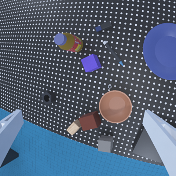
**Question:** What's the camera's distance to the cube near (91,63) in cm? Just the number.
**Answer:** 40

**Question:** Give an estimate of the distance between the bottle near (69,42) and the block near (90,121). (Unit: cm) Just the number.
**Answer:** 22

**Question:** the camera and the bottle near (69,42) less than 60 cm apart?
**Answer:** Yes.

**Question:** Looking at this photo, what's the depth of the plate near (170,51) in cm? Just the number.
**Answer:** 35

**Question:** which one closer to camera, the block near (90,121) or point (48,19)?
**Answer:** block near (90,121)

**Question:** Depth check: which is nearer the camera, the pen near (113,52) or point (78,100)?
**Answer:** pen near (113,52)

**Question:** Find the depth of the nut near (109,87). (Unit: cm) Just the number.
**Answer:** 42

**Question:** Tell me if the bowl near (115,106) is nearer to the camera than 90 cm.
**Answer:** Yes.

